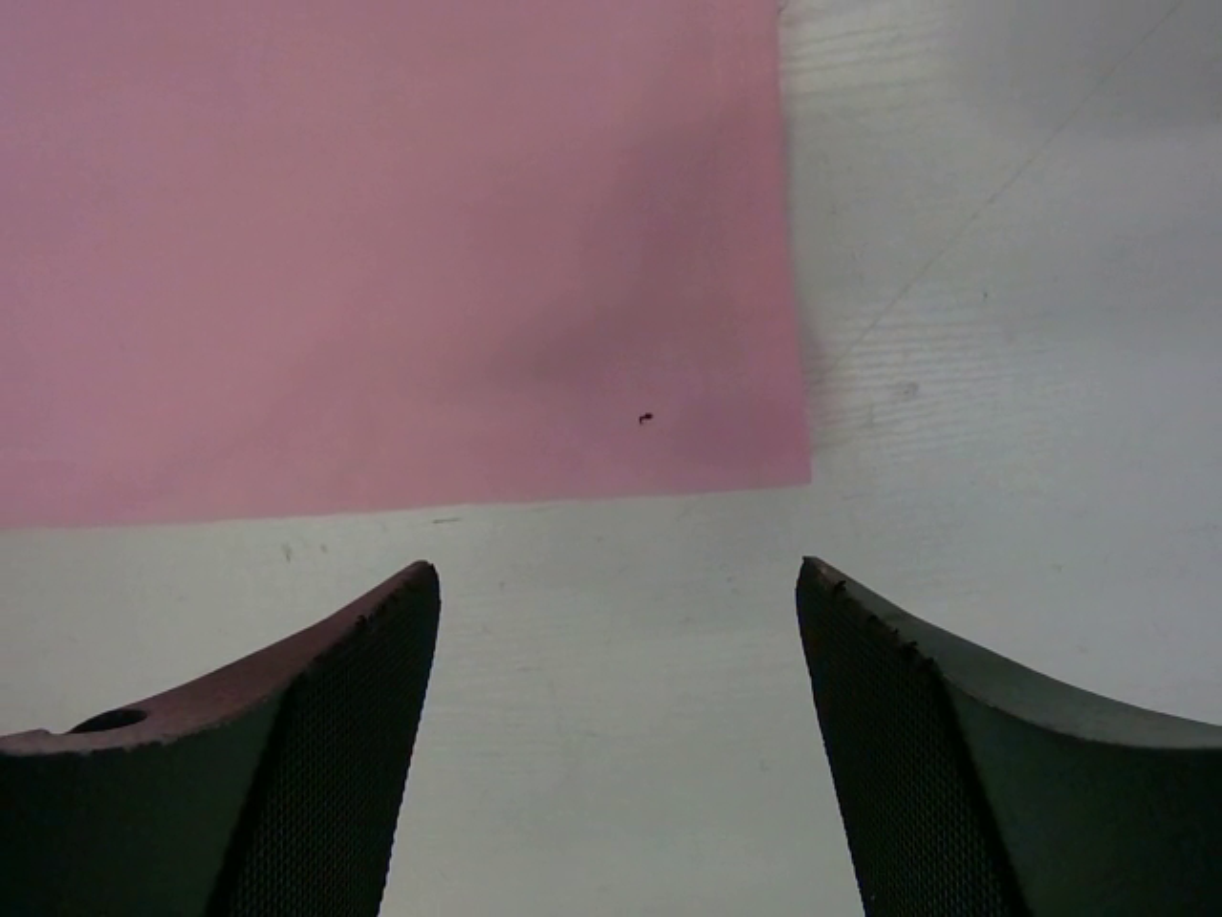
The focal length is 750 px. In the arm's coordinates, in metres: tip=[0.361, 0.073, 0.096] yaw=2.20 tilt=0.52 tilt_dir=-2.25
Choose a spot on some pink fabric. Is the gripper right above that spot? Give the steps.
Pink fabric: pixel (346, 253)
Going straight down, the gripper lands at: (663, 427)
Offset right in the picture ≈ -0.093 m
Offset up in the picture ≈ 0.050 m
Picture right, in the arm's axes = (cos(yaw), sin(yaw)) = (cos(2.20), sin(2.20)) = (-0.589, 0.808)
Picture up, in the arm's axes = (-sin(yaw), cos(yaw)) = (-0.808, -0.589)
Move = offset right × picture right + offset up × picture up = -0.093 × (-0.589, 0.808) + 0.050 × (-0.808, -0.589) = (0.014, -0.105) m
New position = tip + move = (0.361, 0.073) + (0.014, -0.105) = (0.375, -0.032) m
Distance to move = √(0.014² + (-0.105)²) = 0.106 m
Lined up (within 0.02 m)? 0.106 ≥ 0.02, so no
